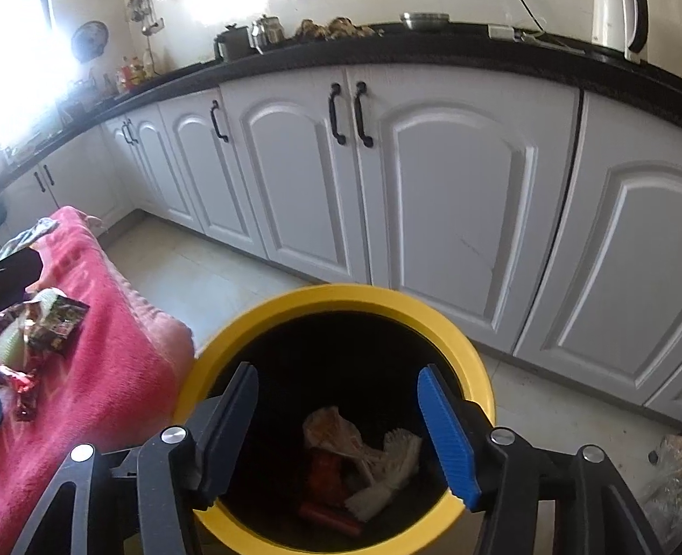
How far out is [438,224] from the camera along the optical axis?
0.612 m

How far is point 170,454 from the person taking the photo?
6.3 cm

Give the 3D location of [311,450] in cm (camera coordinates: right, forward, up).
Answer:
(-4.0, 41.0, -23.7)

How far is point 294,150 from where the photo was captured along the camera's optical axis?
2.335ft

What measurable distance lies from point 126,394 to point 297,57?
60.5 centimetres

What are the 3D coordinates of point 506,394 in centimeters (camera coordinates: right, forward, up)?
(40.4, 69.7, -28.2)

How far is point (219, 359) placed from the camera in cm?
30.3

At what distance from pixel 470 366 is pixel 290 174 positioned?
0.654m

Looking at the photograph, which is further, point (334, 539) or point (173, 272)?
point (173, 272)

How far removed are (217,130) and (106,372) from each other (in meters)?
0.750

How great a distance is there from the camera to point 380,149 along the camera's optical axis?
0.583m

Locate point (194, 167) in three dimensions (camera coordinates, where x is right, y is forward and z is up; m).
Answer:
(-0.507, 1.027, 0.387)

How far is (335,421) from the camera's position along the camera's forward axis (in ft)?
1.349

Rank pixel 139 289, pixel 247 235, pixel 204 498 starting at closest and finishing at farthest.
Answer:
pixel 204 498 → pixel 247 235 → pixel 139 289

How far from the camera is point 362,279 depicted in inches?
34.24

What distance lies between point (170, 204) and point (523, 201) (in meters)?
1.415

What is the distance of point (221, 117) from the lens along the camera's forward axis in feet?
2.552

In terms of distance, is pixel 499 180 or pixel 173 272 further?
pixel 173 272

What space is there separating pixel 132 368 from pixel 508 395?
77.6cm

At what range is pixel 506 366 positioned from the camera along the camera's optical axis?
752mm

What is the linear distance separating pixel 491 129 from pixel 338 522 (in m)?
0.599

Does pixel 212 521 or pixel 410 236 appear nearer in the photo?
pixel 212 521

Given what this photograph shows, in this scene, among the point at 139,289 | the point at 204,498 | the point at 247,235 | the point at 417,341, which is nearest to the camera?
the point at 204,498
